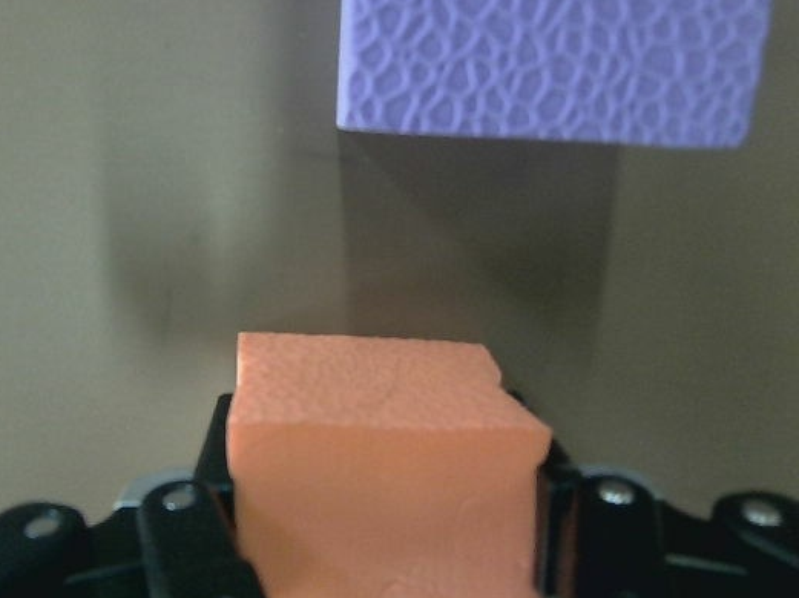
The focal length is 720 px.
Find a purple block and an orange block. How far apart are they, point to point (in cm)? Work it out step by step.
Purple block: at (595, 16), depth ~ 9.6 cm
Orange block: at (385, 457), depth ~ 11.8 cm
Gap in the image plane ~ 7.0 cm
Depth gap = 11.8 - 9.6 = 2.2 cm
Distance = sqrt(gap in the image plane**2 + depth gap**2) = sqrt(7.0**2 + 2.2**2) = 7.3 cm
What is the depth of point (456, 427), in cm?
11.9
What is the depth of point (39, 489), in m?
0.18
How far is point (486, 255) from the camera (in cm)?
17.0
